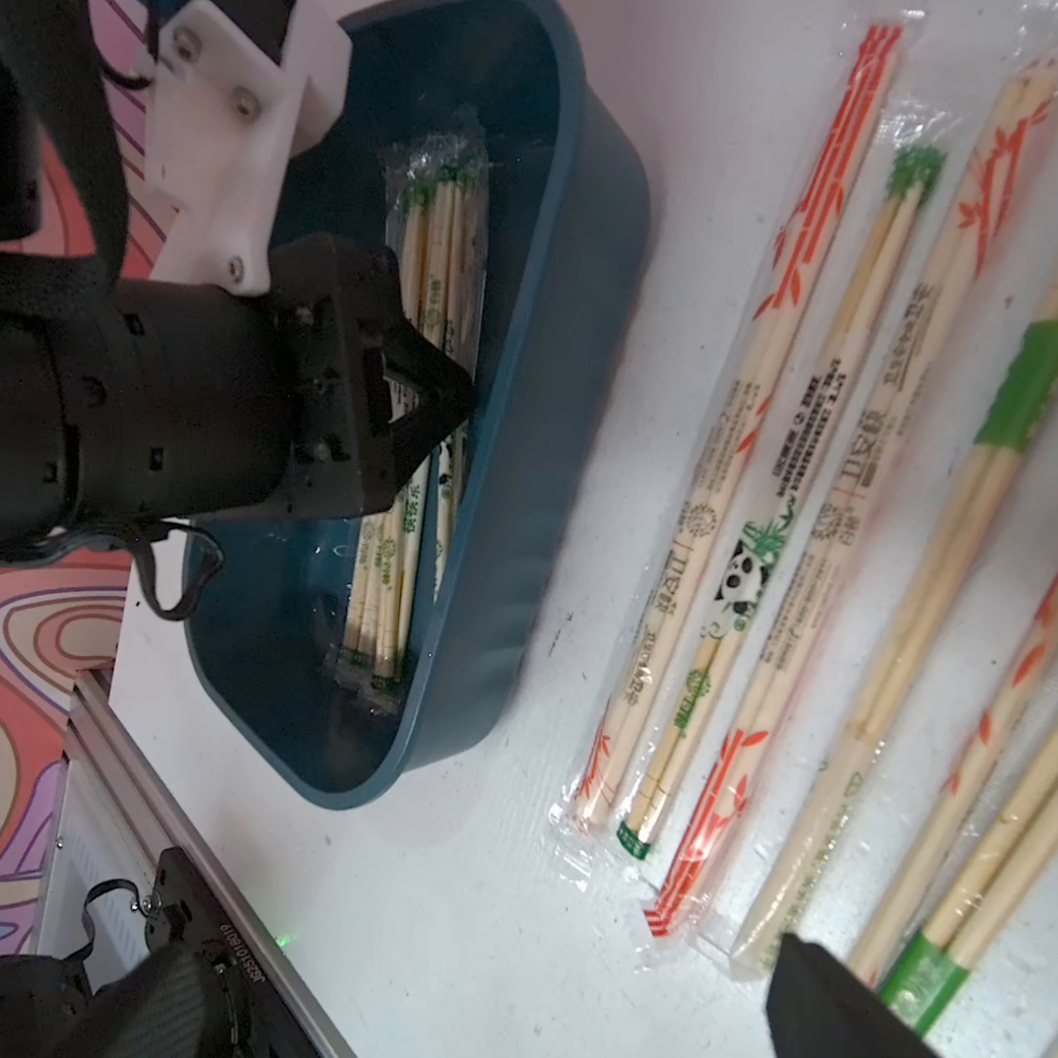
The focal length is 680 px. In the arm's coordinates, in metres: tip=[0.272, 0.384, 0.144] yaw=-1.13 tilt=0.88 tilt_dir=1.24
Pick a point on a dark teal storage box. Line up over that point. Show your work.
Dark teal storage box: pixel (480, 46)
Spot straight below the gripper: (791, 833)
Gap right in the image ≈ -0.069 m
Gap up in the image ≈ 0.223 m
Image right, in the arm's axes = (cos(yaw), sin(yaw)) = (cos(-1.13), sin(-1.13)) = (0.427, -0.904)
Image up, in the arm's axes = (-sin(yaw), cos(yaw)) = (0.904, 0.427)
Move = gap right × image right + gap up × image up = -0.069 × (0.427, -0.904) + 0.223 × (0.904, 0.427) = (0.172, 0.158) m
Goal = tip + move = (0.272, 0.384) + (0.172, 0.158) = (0.444, 0.542) m
Distance to move = √(0.172² + 0.158²) = 0.234 m
Lined up before the move (within 0.02 m)? 0.234 ≥ 0.02, so no
